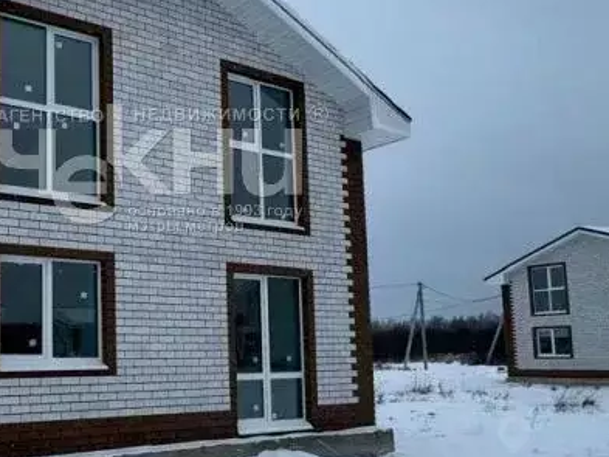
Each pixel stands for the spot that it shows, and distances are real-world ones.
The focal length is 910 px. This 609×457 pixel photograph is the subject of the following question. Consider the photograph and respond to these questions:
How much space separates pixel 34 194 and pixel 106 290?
138 centimetres

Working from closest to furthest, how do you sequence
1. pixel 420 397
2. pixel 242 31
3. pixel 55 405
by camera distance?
pixel 55 405 → pixel 242 31 → pixel 420 397

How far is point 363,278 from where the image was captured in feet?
44.9

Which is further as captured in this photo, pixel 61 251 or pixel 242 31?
pixel 242 31

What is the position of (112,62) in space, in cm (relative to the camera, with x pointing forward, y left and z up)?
(1059, 228, 198)

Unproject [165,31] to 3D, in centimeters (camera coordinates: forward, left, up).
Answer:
(1128, 175, 249)

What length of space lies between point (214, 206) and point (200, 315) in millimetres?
1387

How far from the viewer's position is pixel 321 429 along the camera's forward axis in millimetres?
12463

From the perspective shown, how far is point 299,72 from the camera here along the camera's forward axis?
515 inches

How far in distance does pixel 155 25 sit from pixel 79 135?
1.85 m

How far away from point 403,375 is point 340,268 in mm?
28784

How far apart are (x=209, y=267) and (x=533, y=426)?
337 inches

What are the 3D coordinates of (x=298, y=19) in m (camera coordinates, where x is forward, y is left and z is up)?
(12.39, 0.09, 2.85)

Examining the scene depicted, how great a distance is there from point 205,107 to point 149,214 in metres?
1.76

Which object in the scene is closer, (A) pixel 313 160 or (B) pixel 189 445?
(B) pixel 189 445

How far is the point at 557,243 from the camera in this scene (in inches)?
1381

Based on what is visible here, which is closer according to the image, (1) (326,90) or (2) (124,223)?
(2) (124,223)

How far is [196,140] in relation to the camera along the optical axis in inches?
449

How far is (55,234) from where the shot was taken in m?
9.74

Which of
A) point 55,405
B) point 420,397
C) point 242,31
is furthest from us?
point 420,397

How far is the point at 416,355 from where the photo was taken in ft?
245

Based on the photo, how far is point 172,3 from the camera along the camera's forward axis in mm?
11443

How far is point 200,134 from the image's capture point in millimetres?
11490
